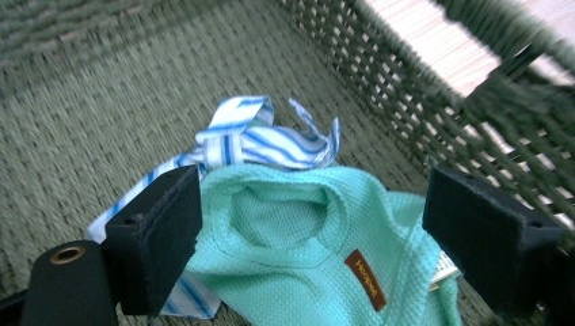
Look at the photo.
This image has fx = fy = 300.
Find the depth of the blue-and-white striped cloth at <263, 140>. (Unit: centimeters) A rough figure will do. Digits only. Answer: 17
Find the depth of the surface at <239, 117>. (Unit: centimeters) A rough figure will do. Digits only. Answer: 18
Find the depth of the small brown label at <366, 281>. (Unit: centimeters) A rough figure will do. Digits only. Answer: 16
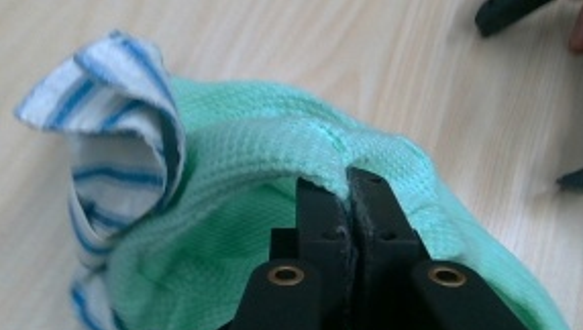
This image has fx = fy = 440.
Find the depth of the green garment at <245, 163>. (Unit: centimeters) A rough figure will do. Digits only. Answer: 11
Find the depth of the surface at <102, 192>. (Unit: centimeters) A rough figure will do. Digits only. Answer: 15
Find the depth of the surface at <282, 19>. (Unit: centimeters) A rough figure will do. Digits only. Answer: 24
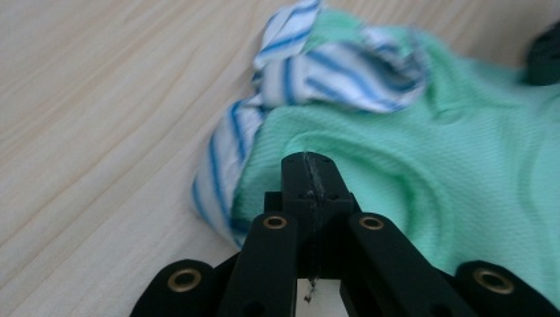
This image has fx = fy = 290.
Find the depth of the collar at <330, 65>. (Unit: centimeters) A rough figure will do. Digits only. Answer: 12
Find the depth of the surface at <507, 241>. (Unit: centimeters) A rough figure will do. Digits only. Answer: 13
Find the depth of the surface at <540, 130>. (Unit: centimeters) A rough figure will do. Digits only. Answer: 15
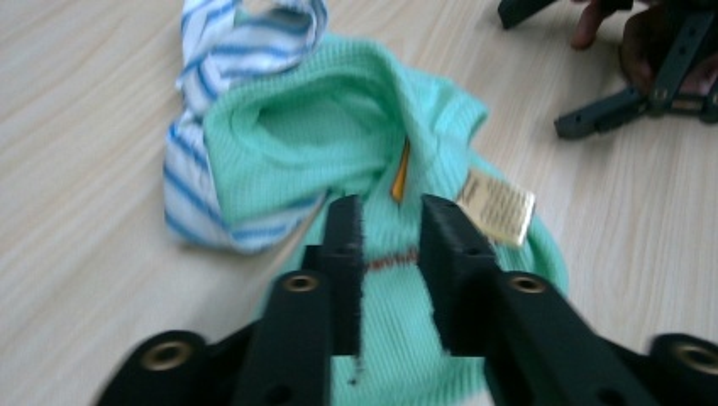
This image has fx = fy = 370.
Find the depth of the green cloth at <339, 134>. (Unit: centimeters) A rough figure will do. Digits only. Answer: 17
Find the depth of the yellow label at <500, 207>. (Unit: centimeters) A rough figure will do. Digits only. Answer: 14
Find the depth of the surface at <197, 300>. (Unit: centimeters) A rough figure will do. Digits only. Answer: 15
